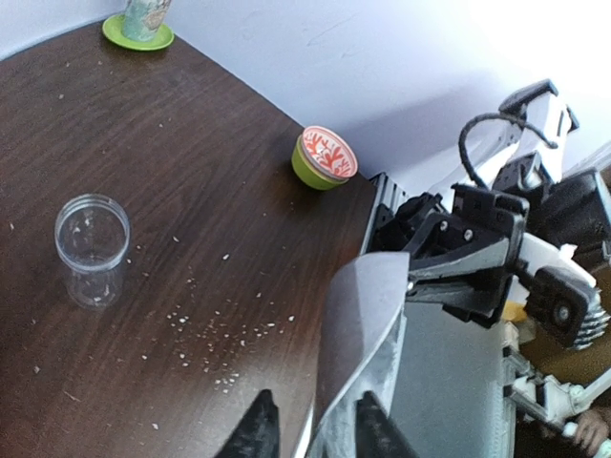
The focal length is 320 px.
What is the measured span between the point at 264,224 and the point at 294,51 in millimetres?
402

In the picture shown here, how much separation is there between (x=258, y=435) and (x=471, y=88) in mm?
700

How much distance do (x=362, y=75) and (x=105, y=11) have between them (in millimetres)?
575

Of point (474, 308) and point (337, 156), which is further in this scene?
point (337, 156)

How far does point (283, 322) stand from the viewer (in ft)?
1.324

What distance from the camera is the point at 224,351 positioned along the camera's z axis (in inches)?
13.44

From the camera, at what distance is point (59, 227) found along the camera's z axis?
192 mm

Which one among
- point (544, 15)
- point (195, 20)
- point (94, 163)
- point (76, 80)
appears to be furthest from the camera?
point (195, 20)

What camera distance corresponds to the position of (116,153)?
37.0cm

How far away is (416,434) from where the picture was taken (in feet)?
1.405

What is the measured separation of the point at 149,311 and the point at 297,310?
0.194 m

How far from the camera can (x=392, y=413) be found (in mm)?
424

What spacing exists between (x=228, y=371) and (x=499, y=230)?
304 mm

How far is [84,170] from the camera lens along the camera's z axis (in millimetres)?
331

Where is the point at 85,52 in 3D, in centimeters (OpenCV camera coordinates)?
(-40.2, -32.7, 40.2)

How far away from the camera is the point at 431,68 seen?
0.560 meters

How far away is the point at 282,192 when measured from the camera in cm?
51.9

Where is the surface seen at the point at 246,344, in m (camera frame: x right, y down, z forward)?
(-0.079, 0.126, 0.361)

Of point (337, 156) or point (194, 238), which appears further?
point (337, 156)

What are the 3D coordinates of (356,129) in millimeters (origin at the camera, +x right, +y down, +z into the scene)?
(97, -248, 697)

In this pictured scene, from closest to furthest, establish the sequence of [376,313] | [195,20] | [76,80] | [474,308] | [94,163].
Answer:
[376,313] < [474,308] < [94,163] < [76,80] < [195,20]

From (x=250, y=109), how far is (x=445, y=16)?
16.68 inches

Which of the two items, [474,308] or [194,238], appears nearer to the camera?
[474,308]
